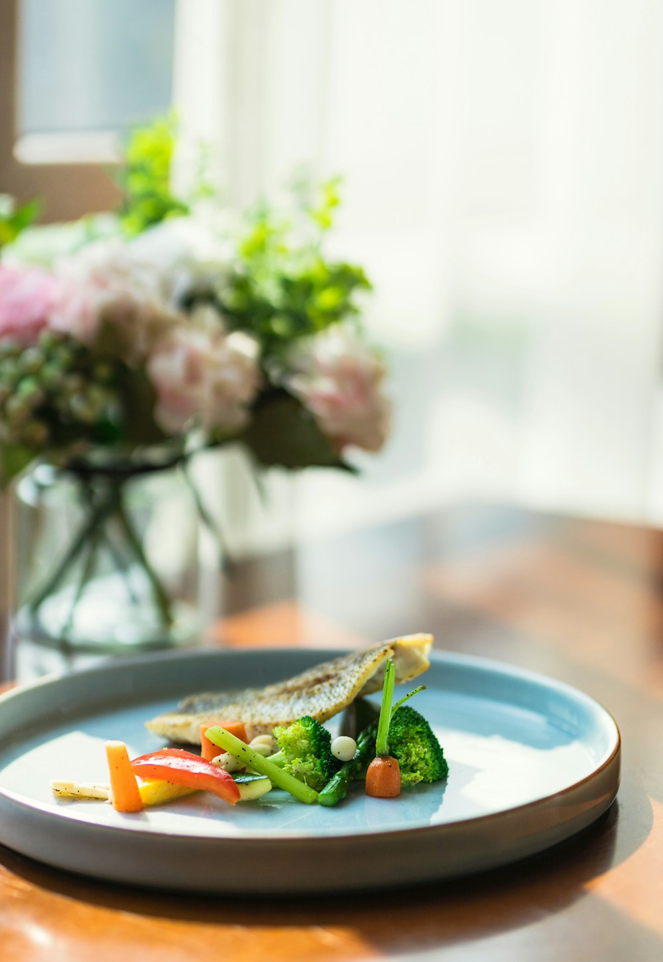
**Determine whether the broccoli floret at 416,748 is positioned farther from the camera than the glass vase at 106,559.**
No

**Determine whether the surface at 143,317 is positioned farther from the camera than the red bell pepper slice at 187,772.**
Yes

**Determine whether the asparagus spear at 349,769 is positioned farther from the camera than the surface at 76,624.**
No

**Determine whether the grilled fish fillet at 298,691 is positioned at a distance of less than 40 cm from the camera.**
No

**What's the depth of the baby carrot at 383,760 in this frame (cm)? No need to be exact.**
69 cm

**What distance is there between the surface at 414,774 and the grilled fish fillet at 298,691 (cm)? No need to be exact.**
9 cm

